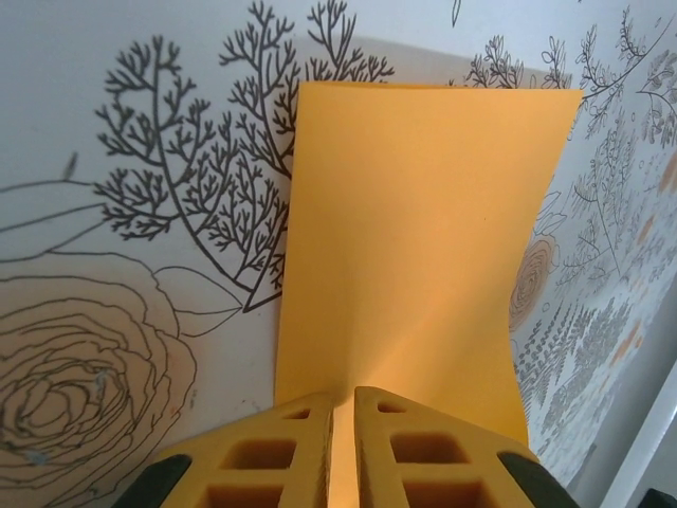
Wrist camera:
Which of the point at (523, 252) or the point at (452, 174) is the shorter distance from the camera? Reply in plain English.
Between the point at (523, 252) and the point at (452, 174), the one that comes first in depth is the point at (452, 174).
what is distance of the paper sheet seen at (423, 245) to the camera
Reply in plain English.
The z-distance from the camera to the paper sheet seen at (423, 245) is 93mm.
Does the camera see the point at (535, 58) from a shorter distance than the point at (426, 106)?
no
